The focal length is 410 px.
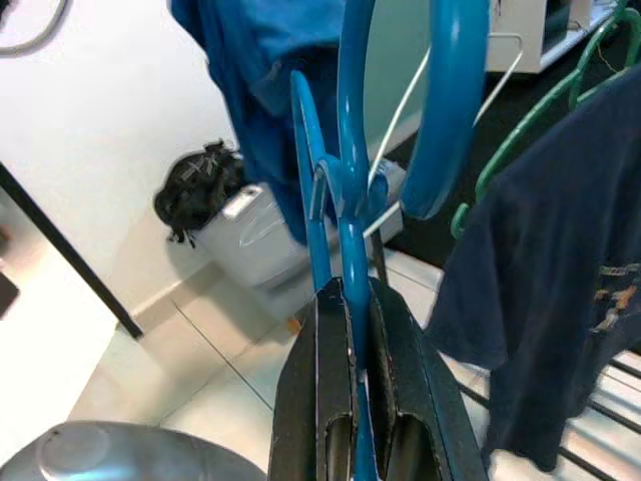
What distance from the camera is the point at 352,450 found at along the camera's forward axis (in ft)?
0.215

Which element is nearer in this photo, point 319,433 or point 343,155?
point 319,433

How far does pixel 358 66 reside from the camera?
0.349 ft

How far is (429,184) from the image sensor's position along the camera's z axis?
3.22 inches

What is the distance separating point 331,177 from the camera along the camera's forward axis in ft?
0.348

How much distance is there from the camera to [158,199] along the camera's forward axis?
117.6cm

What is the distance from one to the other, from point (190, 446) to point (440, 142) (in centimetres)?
35.3

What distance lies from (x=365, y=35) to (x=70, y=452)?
0.344 m

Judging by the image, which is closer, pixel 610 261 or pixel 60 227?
pixel 610 261

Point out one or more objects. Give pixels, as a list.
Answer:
- hanger (352, 252)

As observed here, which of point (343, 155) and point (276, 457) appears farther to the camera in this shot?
point (343, 155)

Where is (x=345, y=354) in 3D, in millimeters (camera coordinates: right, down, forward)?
(4, 22, 75)

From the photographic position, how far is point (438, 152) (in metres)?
0.071

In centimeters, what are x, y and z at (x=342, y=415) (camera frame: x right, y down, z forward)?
(0.3, 2.9, 6.5)

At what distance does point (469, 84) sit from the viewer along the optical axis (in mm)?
65

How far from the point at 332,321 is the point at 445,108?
1.80 inches

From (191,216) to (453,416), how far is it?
1.129 m

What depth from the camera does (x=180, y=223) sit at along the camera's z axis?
1159 millimetres
